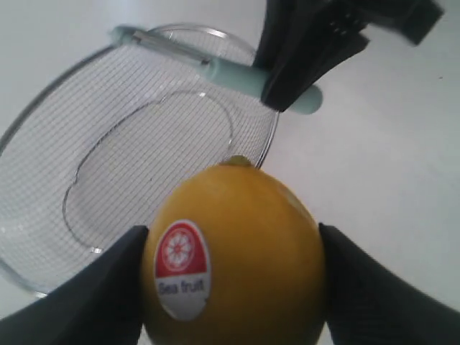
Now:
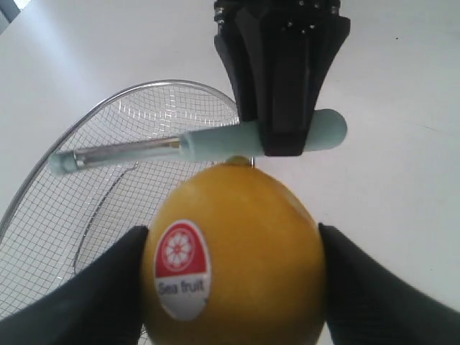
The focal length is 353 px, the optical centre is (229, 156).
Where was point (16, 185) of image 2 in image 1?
[46, 75]
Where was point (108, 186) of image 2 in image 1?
[131, 109]
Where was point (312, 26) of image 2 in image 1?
moved
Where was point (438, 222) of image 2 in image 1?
[410, 251]
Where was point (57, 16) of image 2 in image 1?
out of view
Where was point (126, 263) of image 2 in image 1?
on the gripper
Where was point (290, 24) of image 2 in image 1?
moved
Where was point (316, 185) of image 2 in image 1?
[317, 180]
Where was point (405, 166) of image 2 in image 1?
[401, 193]
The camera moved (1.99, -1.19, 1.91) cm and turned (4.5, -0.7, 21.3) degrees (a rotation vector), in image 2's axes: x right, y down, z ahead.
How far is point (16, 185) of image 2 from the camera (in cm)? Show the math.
Match in image 1: (46, 75)
Lens distortion: small
Without the rotation = (46, 75) rotated by (-4.5, 0.7, -21.3) degrees = (41, 173)
Shift in x = 41 - 16 = 25 px
Pixels from centre = 41 - 229 = -188 px
Depth = (focal length * move right - pixels from centre * move ahead) / shift = (353 * 1.99 - (-188) * 1.91) / 25 = (702.47 - (-359.08)) / 25 = 1061.55 / 25 = 42.5 cm
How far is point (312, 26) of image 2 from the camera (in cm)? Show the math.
Match in image 1: it moved, so can't triangulate
Depth by eye ~ 15.7 cm
